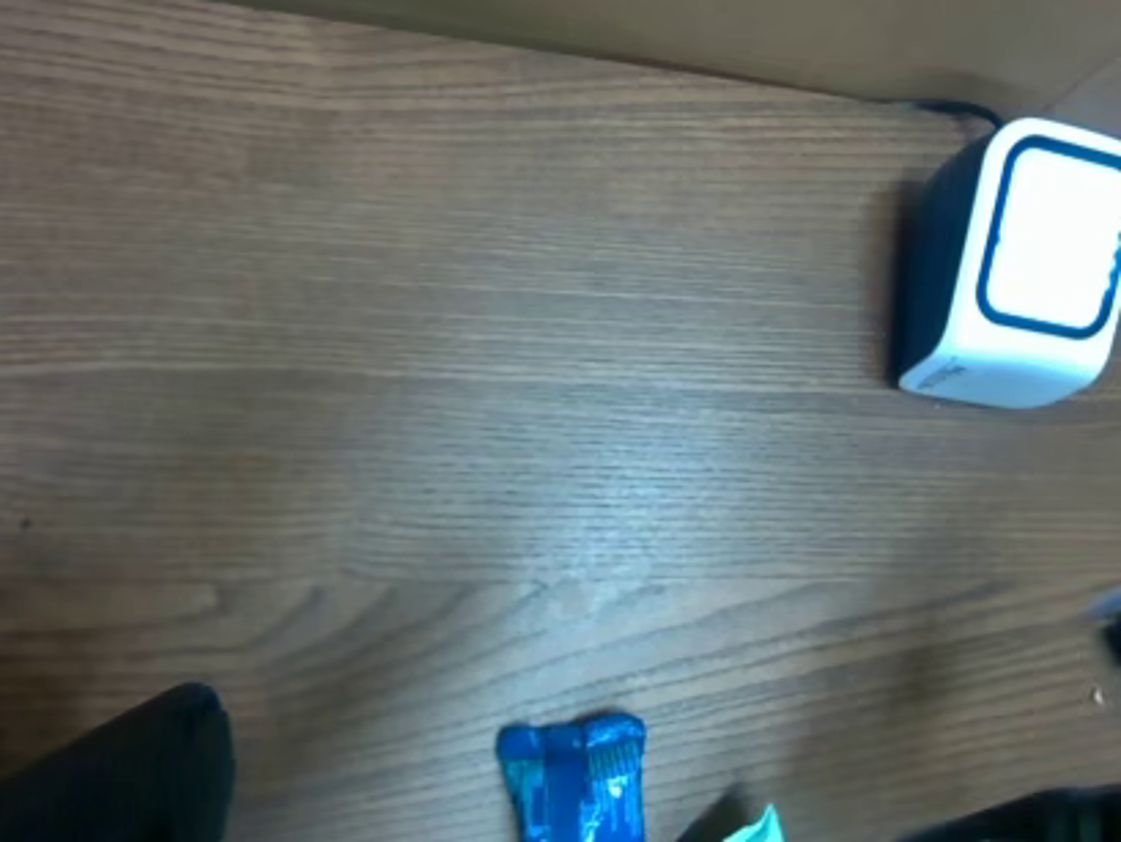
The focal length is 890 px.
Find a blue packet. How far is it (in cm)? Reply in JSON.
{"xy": [568, 763], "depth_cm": 36.7}
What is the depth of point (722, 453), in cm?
42.9
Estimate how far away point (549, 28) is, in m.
0.42
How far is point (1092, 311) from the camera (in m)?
0.41
